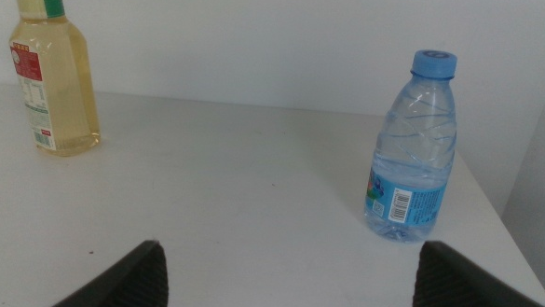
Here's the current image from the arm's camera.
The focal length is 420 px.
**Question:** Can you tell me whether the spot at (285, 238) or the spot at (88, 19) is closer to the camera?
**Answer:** the spot at (285, 238)

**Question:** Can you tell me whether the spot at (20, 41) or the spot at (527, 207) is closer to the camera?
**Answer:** the spot at (20, 41)

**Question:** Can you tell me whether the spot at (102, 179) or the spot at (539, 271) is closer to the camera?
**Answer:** the spot at (102, 179)

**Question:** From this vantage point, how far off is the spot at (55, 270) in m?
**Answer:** 0.330 meters

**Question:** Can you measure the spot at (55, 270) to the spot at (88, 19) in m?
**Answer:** 0.410 meters

